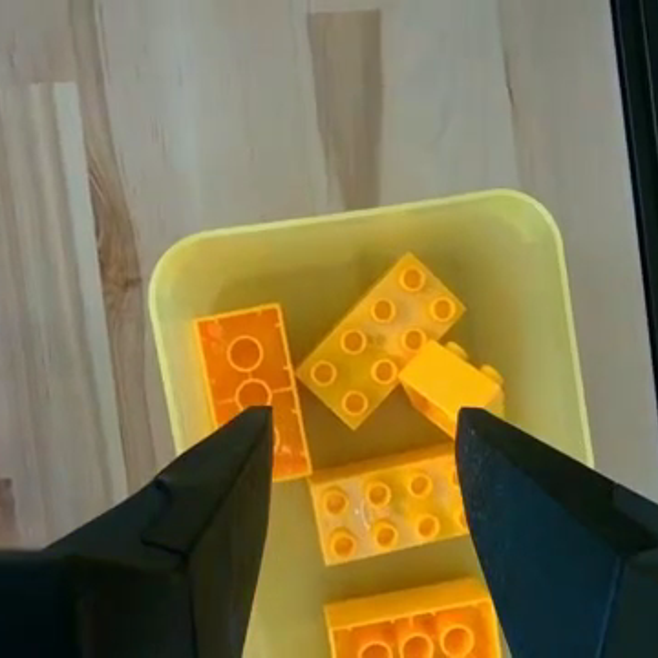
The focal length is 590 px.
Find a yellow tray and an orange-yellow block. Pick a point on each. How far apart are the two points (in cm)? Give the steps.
Yellow tray: at (306, 264), depth ≈ 24.6 cm
Orange-yellow block: at (240, 337), depth ≈ 21.3 cm
Difference across the image ≈ 3.8 cm
Depth difference = 24.6 − 21.3 = 3.3 cm
Straight-line distance = √(difference across the image² + depth difference²) = √(3.8² + 3.3²) = 5.0 cm
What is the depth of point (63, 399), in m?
0.237
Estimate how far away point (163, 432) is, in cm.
24.2
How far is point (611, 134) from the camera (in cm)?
25.9
